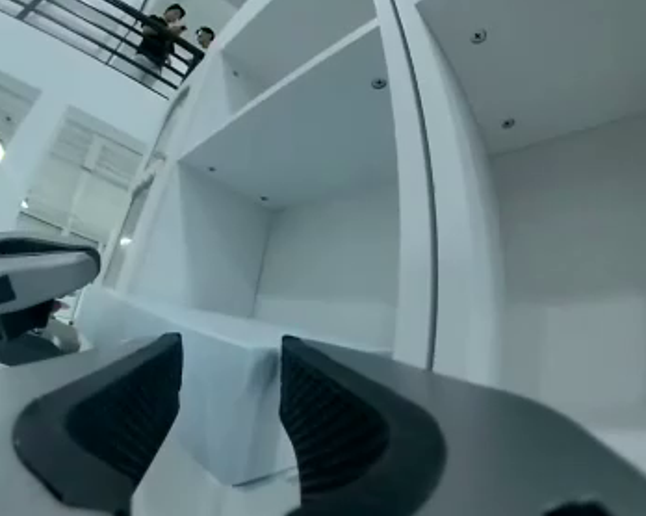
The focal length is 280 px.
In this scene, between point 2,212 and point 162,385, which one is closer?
point 162,385

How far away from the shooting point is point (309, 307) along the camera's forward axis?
0.471 m

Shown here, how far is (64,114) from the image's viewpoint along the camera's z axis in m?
1.091

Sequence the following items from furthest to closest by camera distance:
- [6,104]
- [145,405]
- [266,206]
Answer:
[6,104], [266,206], [145,405]

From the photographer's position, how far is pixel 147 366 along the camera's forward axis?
3.20 inches

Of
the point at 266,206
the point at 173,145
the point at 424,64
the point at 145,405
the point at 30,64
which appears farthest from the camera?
the point at 30,64

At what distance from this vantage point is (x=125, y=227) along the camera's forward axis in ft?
1.693

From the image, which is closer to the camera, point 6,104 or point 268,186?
point 268,186

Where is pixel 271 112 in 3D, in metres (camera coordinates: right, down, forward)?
(-0.054, -0.171, 0.300)

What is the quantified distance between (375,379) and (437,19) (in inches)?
9.92

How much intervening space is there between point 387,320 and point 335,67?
310mm

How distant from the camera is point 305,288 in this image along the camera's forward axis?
48.6cm

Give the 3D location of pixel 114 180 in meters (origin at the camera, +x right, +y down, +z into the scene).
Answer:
(-2.025, -0.701, 2.161)

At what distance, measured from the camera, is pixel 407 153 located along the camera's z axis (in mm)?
155

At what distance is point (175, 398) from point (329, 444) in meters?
0.063

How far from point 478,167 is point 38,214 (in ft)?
17.012

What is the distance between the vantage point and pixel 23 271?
0.114 metres

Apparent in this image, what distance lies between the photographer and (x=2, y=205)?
872mm

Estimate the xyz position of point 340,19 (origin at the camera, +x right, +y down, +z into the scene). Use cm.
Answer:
(6.4, -43.9, 42.6)

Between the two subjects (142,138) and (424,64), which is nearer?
(424,64)

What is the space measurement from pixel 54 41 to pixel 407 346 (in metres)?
2.394

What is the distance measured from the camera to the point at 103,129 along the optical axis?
4.425ft

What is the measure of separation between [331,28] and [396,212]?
0.379 metres
